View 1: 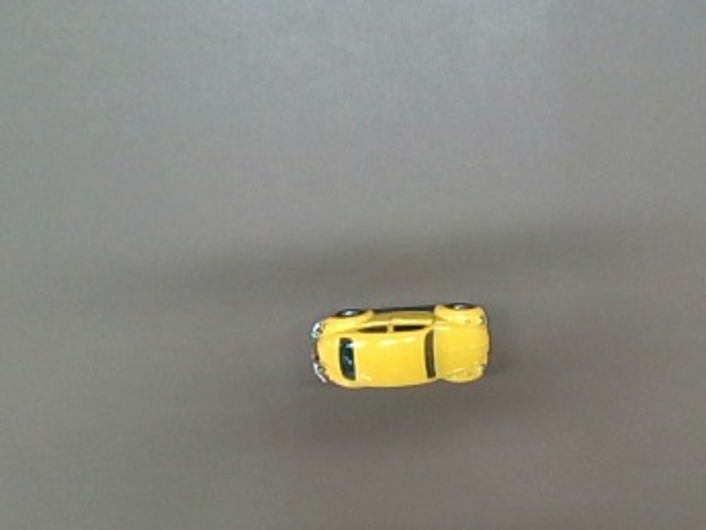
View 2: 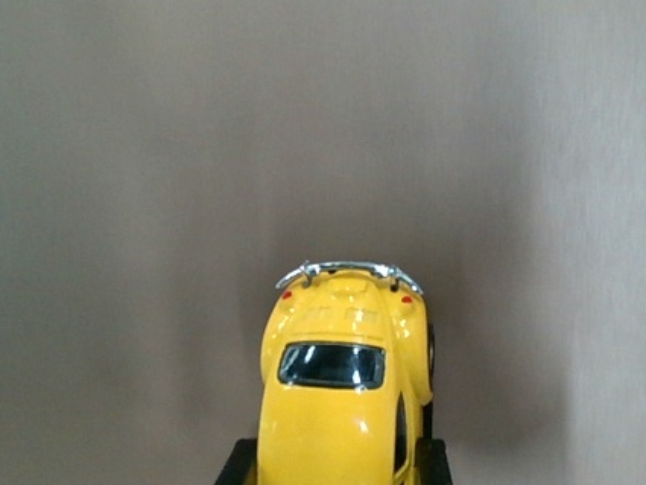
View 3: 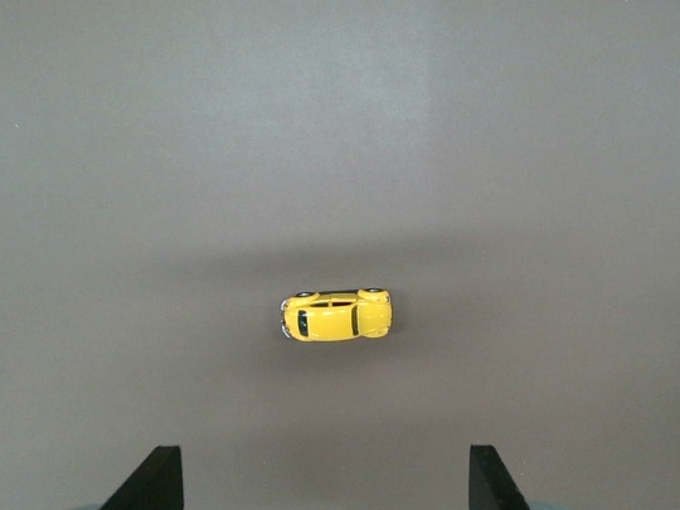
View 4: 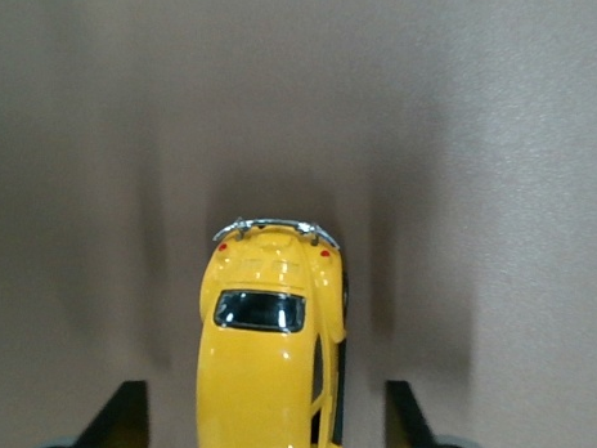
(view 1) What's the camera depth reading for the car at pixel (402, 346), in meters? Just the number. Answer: 0.469
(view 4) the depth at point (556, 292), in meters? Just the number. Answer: 0.155
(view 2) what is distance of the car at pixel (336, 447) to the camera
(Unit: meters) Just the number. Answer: 0.136
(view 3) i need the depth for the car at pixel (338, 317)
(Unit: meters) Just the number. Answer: 0.461
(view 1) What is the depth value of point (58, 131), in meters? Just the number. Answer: 0.492
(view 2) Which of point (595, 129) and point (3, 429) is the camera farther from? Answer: point (3, 429)
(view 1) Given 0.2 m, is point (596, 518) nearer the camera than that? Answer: no
